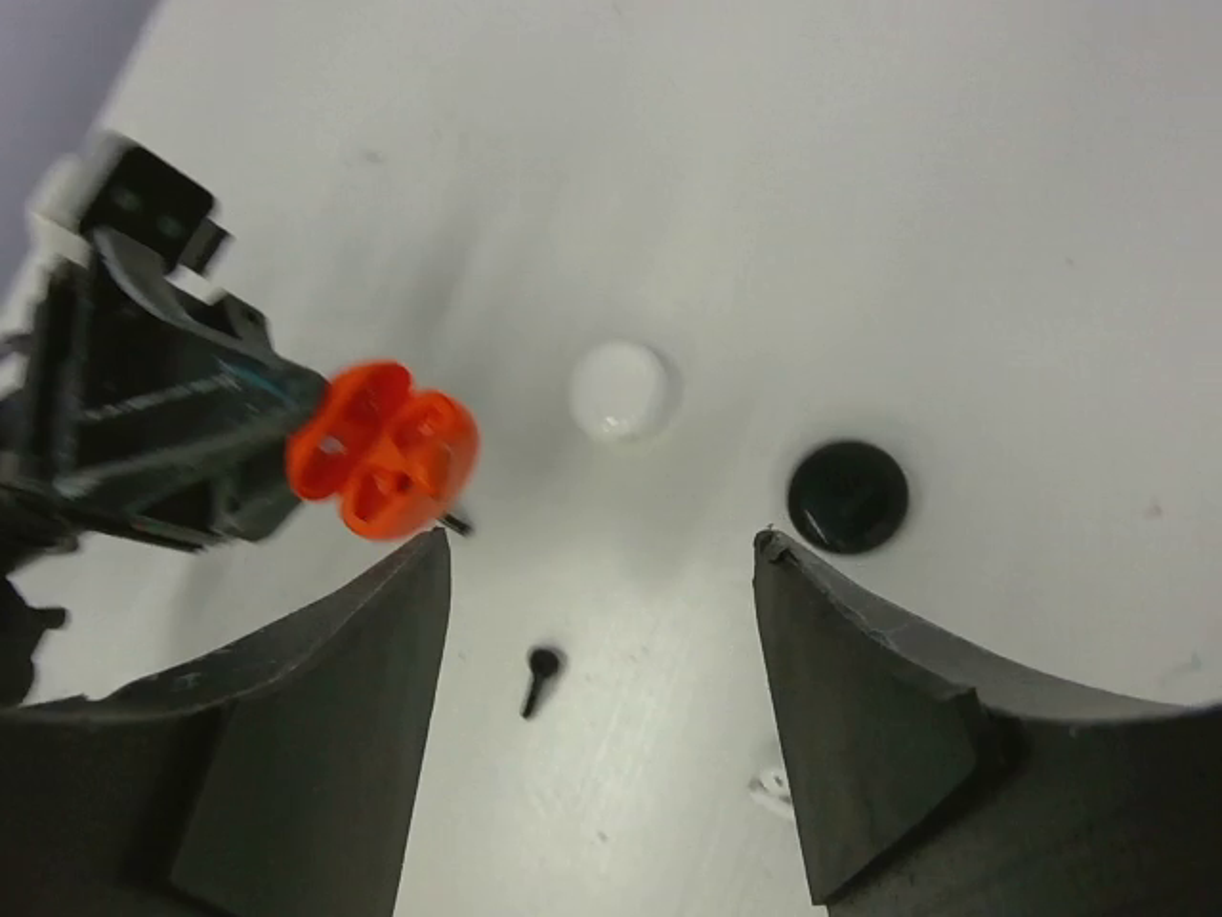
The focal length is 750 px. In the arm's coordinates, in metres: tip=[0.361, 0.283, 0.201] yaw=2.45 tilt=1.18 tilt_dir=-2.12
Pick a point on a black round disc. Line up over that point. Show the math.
Black round disc: at (846, 488)
Where the gripper would land: (747, 611)
Gap right in the image: about 0.046 m
Gap up in the image: about 0.046 m
Image right, in the arm's axes = (cos(yaw), sin(yaw)) = (cos(2.45), sin(2.45)) = (-0.770, 0.638)
Image up, in the arm's axes = (-sin(yaw), cos(yaw)) = (-0.638, -0.770)
Move = gap right * image right + gap up * image up = 0.046 * (-0.770, 0.638) + 0.046 * (-0.638, -0.770) = (-0.065, -0.006) m
New position = tip + move = (0.361, 0.283) + (-0.065, -0.006) = (0.296, 0.277) m
Distance to move = sqrt((-0.065)^2 + (-0.006)^2) = 0.065 m
Already lined up (within 0.02 m)? 0.065 >= 0.02, so no
